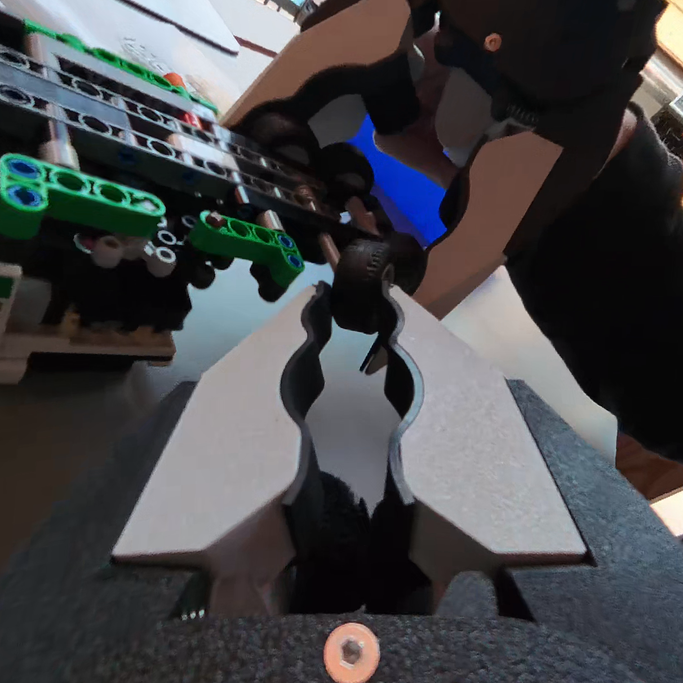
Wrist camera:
(1) Give the depth of the spot at x=604, y=251 relative to the camera. (Unit: cm) Roughly is fine. Don't use digits.
Solution: twenty-four centimetres
(2) How far into the scene is the spot at x=273, y=411, counting from the camera in cm? Roughly is fine. Don't use digits.
Solution: nine centimetres
(3) Is the separation between the spot at x=496, y=304 and the camera under 100 centimetres? Reply YES or NO.
Solution: YES
